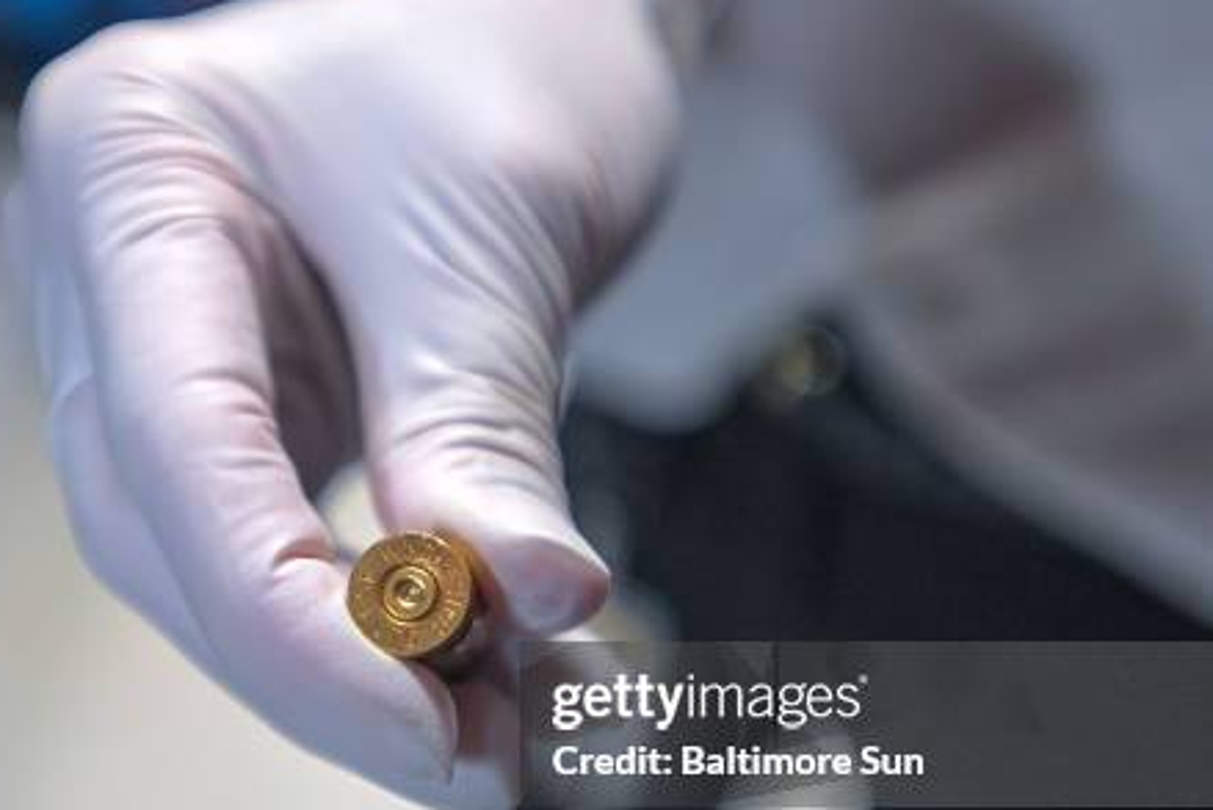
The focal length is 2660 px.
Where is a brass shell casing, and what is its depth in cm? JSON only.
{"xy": [415, 595], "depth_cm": 23.9}
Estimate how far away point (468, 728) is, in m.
0.250
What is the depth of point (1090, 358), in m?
0.312
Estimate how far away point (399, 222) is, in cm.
26.6
